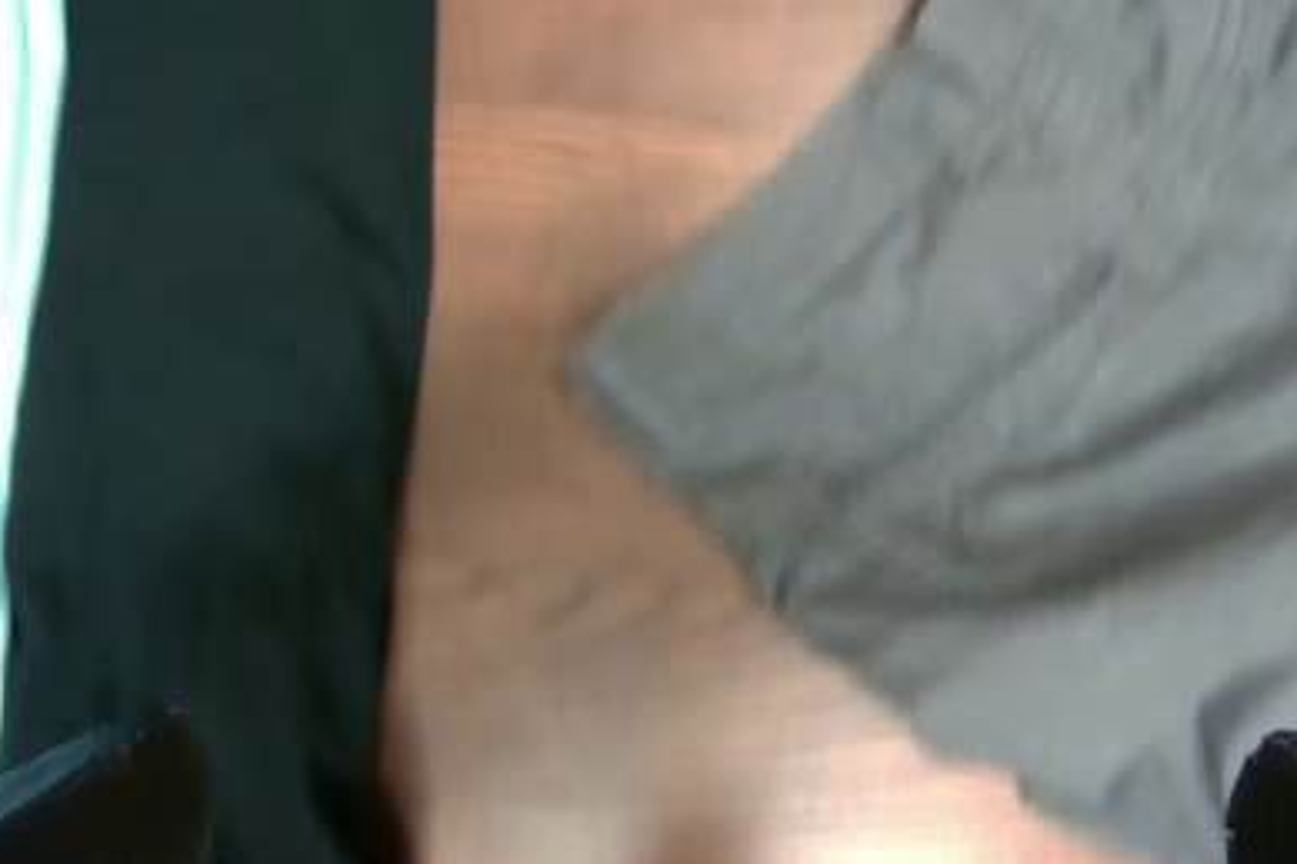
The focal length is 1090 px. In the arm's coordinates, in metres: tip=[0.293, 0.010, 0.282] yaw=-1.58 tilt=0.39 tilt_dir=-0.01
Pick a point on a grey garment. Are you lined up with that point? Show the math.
Grey garment: pixel (1201, 388)
Spot straight below the gripper: (725, 428)
Error right in the image ≈ 0.169 m
Error up in the image ≈ 0.017 m
Image right, in the arm's axes = (cos(yaw), sin(yaw)) = (cos(-1.58), sin(-1.58)) = (-0.009, -1.000)
Image up, in the arm's axes = (-sin(yaw), cos(yaw)) = (1.000, -0.009)
Move = error right × image right + error up × image up = 0.169 × (-0.009, -1.000) + 0.017 × (1.000, -0.009) = (0.015, -0.169) m
Goal = tip + move = (0.293, 0.010) + (0.015, -0.169) = (0.308, -0.159) m
Length of the move = √(0.015² + (-0.169)²) = 0.170 m
Lined up (within 0.02 m)? 0.170 ≥ 0.02, so no
